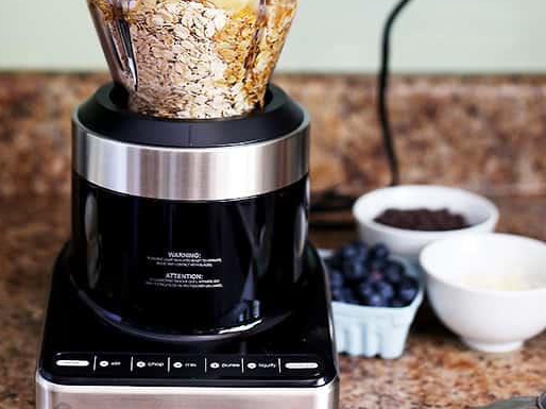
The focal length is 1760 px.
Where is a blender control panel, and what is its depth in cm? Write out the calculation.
Pixel: (189, 368)
Opposite edges: (53, 368), (325, 368)
Size in the image = 325 - 53 = 272 px
Actual size ≈ 16.7 cm
Depth = focal length * actual size / size in the image = 1760 * 16.7 / 272 = 108.1 cm
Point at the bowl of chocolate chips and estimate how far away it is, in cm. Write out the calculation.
Pixel: (421, 216)
Opposite edges: (356, 220), (498, 211)
Size in the image = sqrt((498 - 356)^2 + (220 - 211)^2) = 142 px
Actual size ≈ 10.8 cm
Depth = focal length * actual size / size in the image = 1760 * 10.8 / 142 = 133.9 cm
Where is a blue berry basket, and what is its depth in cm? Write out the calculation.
Pixel: (375, 322)
Opposite edges: (336, 350), (422, 288)
Size in the image = sqrt((422 - 336)^2 + (350 - 288)^2) = 106 px
Actual size ≈ 7.3 cm
Depth = focal length * actual size / size in the image = 1760 * 7.3 / 106 = 121.2 cm
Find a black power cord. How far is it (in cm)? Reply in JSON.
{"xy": [389, 142], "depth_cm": 143.8}
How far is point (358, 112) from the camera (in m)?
1.45
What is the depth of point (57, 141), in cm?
144.8
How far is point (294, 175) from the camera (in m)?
1.14
